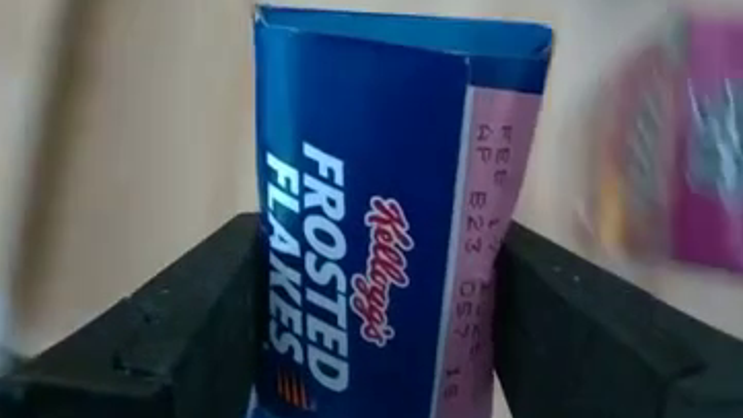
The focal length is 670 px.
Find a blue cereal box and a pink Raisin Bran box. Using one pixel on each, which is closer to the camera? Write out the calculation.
Blue cereal box: at (398, 97), depth ≈ 8.5 cm
Pink Raisin Bran box: at (727, 130), depth ≈ 17.7 cm
Depths: 8.5 < 17.7
Closer to the camera: blue cereal box
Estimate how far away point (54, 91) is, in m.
0.328
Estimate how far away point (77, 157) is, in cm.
34.6
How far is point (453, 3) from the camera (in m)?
0.319
